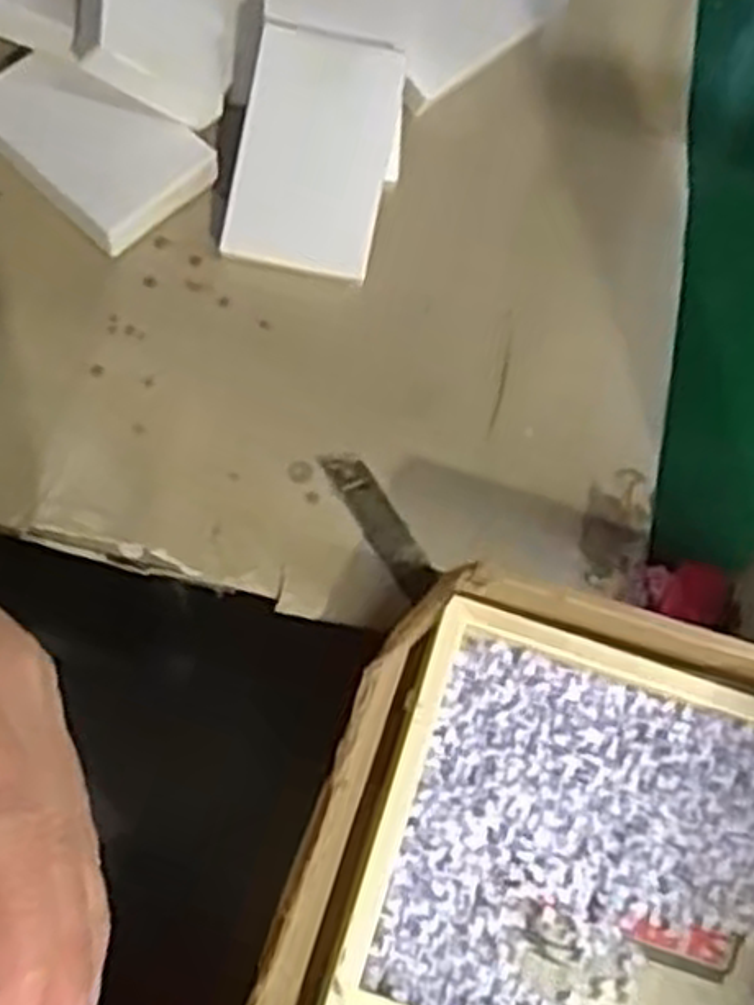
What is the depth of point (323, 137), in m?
0.549
